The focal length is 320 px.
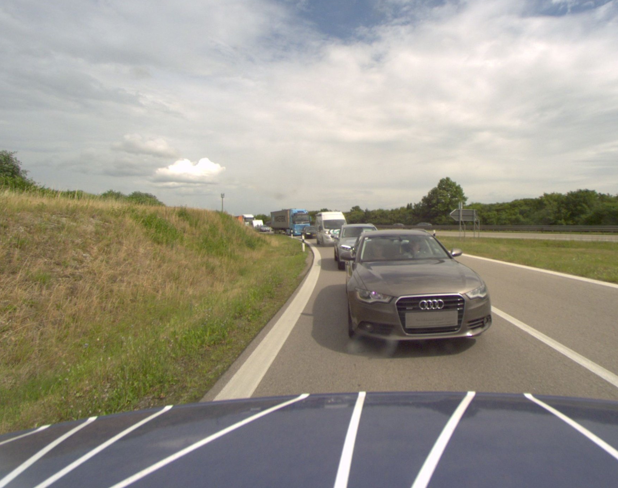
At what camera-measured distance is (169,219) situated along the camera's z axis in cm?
1813

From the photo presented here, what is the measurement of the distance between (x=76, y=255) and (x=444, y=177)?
250 ft

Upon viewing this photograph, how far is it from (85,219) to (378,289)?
1124cm

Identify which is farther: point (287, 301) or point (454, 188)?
point (454, 188)

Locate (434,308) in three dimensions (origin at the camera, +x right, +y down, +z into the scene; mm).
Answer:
(1388, 700, 3353)

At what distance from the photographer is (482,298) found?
11.6 ft

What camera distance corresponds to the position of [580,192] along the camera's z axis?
46.3 m

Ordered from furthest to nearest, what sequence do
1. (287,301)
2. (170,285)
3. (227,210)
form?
(227,210) > (170,285) > (287,301)

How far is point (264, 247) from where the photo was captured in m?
24.6

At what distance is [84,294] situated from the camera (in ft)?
26.0

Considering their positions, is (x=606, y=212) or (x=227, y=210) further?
(x=606, y=212)

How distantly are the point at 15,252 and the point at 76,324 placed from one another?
2.59 m

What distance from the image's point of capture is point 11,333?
609 cm

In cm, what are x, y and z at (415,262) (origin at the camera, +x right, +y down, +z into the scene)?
(199, 35, 572)

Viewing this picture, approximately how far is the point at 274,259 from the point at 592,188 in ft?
186

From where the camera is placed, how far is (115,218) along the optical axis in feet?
43.5

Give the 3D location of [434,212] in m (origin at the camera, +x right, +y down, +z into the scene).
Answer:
(30.15, -7.45, 71.92)

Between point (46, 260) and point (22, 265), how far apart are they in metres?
0.54

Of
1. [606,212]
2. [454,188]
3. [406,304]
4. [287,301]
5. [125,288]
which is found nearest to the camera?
[406,304]

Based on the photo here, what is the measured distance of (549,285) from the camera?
727 cm

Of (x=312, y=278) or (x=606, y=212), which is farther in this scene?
(x=606, y=212)

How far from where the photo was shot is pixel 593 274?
351 inches

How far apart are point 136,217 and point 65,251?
5788 millimetres
